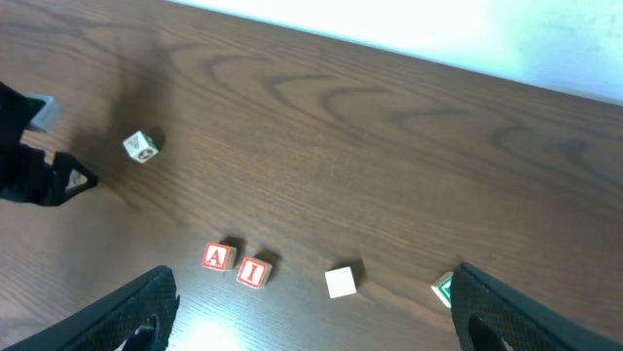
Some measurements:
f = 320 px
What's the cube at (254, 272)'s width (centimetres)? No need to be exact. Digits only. 4
